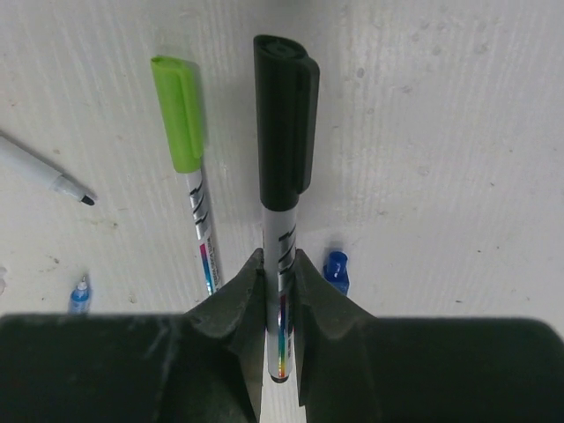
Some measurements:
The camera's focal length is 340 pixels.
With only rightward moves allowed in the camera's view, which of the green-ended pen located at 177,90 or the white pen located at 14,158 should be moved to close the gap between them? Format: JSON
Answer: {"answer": "the white pen"}
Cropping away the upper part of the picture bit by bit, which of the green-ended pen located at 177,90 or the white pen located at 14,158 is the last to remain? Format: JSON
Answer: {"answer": "the white pen"}
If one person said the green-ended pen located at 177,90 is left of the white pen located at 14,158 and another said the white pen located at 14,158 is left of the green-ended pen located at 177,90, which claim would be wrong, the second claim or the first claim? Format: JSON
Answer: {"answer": "the first claim"}
